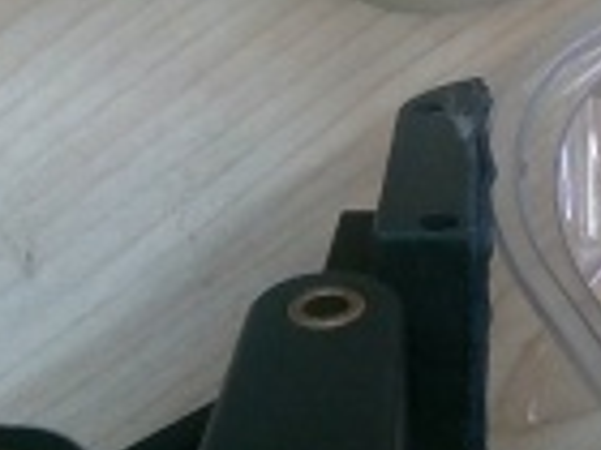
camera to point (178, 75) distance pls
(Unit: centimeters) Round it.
Approx. 16 centimeters.

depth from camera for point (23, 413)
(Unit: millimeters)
Approx. 150 millimeters.

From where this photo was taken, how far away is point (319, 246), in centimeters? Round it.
Approx. 15 centimeters.

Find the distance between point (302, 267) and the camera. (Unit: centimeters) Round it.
Approx. 15 centimeters.

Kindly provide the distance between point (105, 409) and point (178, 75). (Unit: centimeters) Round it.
Approx. 5 centimeters.

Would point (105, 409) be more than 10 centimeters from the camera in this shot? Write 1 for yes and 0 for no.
1

